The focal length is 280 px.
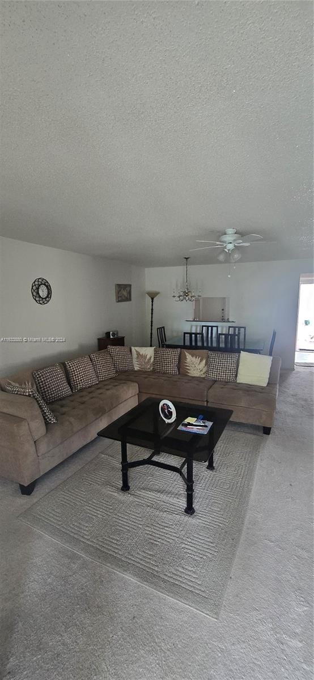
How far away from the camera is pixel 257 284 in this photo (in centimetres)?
608

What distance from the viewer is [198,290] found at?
6648mm

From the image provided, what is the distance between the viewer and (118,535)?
182 cm

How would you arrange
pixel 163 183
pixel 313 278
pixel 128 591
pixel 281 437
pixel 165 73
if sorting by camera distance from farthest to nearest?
pixel 313 278 → pixel 281 437 → pixel 163 183 → pixel 128 591 → pixel 165 73

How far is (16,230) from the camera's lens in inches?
120

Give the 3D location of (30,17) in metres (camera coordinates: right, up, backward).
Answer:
(-0.35, 0.89, -0.76)

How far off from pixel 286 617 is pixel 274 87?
233 cm

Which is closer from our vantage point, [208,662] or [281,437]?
[208,662]

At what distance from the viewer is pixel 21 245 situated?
11.7ft

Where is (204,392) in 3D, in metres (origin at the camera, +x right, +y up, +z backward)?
(0.61, -0.68, -3.53)

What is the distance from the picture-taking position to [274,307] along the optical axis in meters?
6.02

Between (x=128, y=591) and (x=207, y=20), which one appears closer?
(x=207, y=20)

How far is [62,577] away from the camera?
1.56 metres

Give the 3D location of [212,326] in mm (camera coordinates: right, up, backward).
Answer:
(1113, 268, -5562)

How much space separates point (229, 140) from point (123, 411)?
2.98 metres

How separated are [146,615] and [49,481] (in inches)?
52.8

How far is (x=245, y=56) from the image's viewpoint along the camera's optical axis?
89cm

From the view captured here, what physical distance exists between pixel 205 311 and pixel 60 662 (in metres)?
6.32

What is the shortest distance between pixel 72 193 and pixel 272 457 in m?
2.90

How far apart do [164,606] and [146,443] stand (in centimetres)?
91

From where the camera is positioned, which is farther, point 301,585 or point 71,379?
point 71,379

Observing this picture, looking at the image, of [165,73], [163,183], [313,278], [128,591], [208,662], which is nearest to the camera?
[165,73]

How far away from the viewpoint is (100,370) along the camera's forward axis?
392 cm
